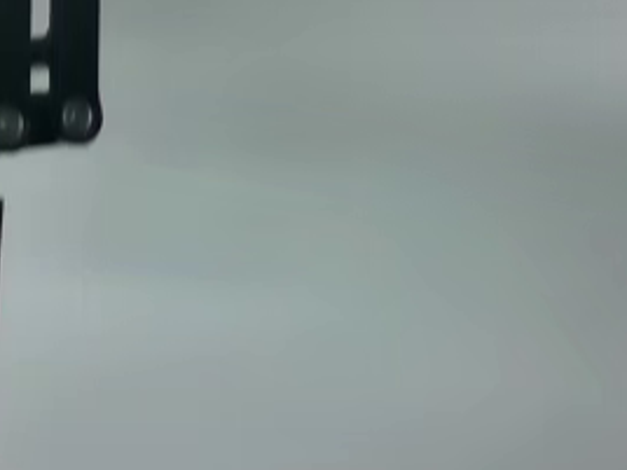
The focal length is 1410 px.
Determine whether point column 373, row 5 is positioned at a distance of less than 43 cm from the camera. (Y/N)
Y
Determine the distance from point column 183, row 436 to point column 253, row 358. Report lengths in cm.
2.1 cm or so.
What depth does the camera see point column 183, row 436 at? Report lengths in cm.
Maybe 26.0 cm.
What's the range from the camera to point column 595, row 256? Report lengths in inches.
That's 11.4 in.
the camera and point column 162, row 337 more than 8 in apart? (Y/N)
Y
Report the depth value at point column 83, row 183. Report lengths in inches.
11.3 in or so.
